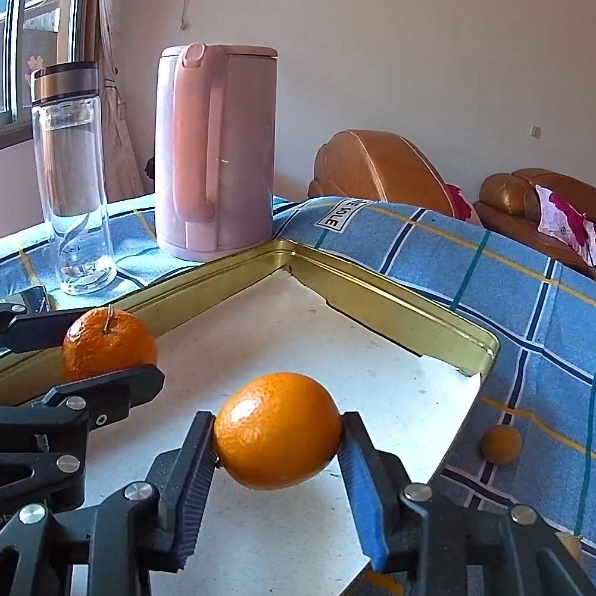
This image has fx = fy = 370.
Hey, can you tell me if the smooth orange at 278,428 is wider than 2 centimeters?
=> Yes.
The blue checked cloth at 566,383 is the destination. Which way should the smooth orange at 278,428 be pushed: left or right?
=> right
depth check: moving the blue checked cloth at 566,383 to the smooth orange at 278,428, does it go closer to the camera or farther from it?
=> closer
